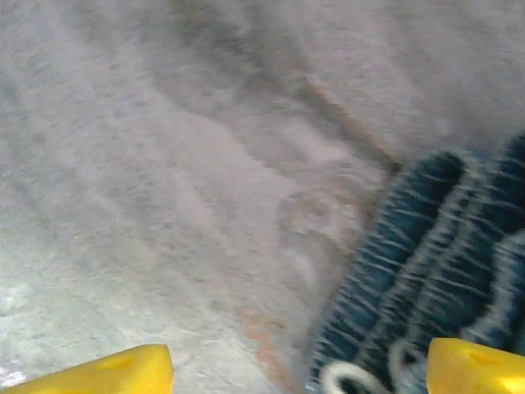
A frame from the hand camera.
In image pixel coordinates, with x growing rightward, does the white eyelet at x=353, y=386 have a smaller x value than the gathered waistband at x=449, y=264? yes
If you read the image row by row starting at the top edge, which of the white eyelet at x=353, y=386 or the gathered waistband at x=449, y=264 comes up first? the gathered waistband
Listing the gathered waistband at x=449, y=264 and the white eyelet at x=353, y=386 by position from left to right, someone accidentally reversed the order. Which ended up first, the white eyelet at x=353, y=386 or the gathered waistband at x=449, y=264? the gathered waistband
